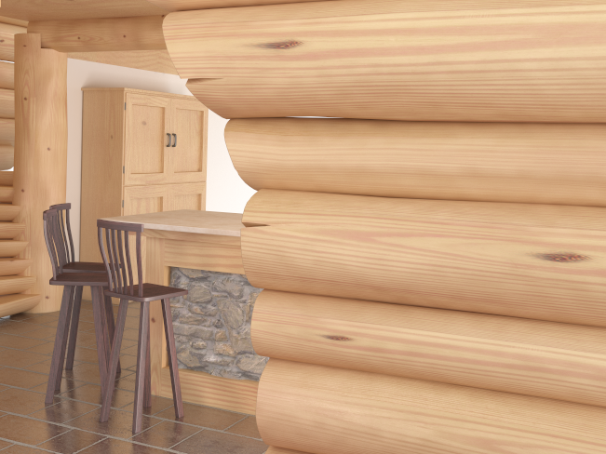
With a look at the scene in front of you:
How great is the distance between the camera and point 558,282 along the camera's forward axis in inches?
122

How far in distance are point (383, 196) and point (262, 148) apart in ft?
1.92

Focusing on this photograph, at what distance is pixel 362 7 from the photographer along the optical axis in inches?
134

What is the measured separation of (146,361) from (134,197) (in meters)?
3.89

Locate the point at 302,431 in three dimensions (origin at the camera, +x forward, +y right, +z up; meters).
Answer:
(3.60, -0.01, -0.87)

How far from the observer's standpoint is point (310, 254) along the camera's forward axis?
351 cm

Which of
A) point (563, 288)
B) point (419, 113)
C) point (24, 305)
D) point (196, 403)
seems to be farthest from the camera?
point (24, 305)

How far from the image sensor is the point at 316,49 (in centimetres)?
340

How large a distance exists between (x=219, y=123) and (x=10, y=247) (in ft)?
14.4

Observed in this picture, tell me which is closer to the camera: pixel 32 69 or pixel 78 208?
pixel 32 69

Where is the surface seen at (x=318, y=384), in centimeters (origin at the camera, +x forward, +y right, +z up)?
(359, 7, -67)

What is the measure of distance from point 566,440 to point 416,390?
596 millimetres

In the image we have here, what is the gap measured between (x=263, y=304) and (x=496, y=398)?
105cm

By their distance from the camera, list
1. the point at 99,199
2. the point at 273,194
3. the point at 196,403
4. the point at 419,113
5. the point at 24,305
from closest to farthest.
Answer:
1. the point at 419,113
2. the point at 273,194
3. the point at 196,403
4. the point at 24,305
5. the point at 99,199

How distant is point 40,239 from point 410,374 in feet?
19.7

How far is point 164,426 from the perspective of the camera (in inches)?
210

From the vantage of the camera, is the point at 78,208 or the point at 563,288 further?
the point at 78,208

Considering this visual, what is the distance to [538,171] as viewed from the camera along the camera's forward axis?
322cm

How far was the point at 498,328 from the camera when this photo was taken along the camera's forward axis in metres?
3.29

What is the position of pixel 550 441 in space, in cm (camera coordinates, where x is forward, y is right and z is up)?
(317, 91, -79)

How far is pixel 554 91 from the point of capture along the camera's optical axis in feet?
10.1

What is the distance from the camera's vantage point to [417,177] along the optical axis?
11.3 feet

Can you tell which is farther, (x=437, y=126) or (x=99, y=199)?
(x=99, y=199)
